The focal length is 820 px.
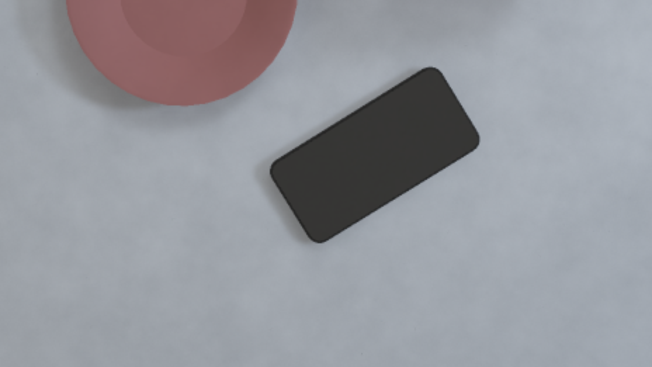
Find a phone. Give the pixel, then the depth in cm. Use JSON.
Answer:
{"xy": [374, 155], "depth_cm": 61.5}

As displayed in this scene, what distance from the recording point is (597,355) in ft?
2.151

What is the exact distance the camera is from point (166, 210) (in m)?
0.614

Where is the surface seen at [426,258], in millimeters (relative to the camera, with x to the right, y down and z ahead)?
(75, 56, 636)

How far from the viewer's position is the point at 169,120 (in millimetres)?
606

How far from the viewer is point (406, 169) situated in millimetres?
618

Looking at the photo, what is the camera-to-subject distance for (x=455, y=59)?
2.035ft

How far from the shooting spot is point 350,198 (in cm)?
61.7

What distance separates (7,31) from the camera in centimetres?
58.8

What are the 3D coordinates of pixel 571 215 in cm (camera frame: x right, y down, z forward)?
(18.4, 2.4, 64.2)

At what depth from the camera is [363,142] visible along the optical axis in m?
0.613
